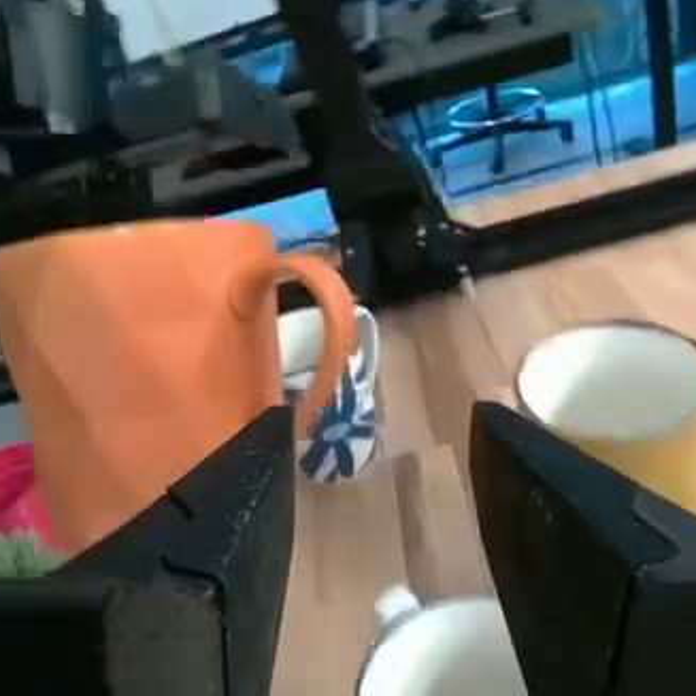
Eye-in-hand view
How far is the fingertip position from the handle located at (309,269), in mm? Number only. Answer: 86
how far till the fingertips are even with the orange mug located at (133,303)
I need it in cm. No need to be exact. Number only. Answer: 7
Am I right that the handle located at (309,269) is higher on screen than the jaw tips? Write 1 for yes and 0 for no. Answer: 1
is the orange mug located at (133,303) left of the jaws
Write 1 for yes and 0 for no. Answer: 1
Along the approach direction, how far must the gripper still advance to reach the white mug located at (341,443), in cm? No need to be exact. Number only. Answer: 32
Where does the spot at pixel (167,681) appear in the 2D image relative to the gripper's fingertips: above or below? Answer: below
